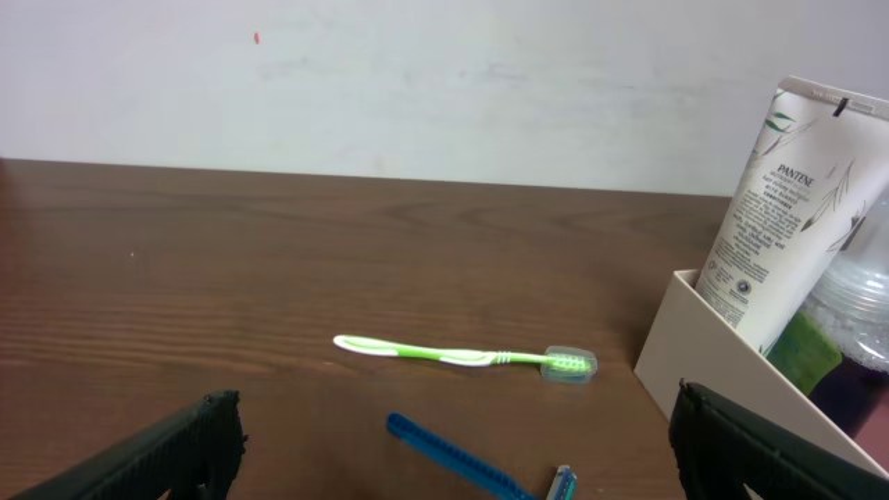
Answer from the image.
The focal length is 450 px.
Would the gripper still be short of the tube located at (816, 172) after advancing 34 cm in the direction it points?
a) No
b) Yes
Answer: a
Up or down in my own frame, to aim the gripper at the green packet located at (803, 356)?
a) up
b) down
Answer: b
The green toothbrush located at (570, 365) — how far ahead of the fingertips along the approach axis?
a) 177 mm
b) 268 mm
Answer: a
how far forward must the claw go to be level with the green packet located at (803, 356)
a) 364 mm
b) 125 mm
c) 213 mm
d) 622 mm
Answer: b
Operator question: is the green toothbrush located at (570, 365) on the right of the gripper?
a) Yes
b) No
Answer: a
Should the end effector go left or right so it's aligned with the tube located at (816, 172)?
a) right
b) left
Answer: a
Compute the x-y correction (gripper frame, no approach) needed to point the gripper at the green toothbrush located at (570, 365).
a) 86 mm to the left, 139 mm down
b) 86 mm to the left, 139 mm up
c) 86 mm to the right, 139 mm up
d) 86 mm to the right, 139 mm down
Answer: d
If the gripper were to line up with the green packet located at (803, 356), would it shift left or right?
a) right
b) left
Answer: a
